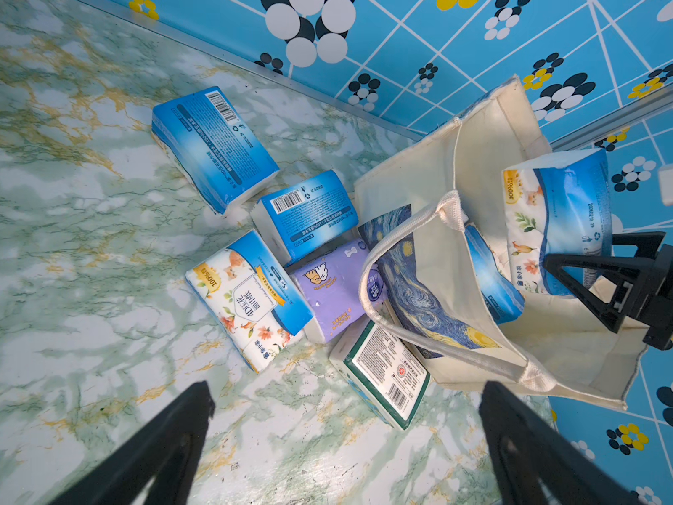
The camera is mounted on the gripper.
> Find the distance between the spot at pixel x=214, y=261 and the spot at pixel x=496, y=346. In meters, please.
0.314
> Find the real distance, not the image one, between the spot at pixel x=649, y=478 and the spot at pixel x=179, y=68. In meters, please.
1.149
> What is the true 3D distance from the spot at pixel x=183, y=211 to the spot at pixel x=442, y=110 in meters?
0.579
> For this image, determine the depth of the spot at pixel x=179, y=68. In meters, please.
0.414
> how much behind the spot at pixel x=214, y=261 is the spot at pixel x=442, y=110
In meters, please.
0.316
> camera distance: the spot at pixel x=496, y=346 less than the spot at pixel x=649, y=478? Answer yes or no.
Yes.
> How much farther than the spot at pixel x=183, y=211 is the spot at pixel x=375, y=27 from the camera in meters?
0.074
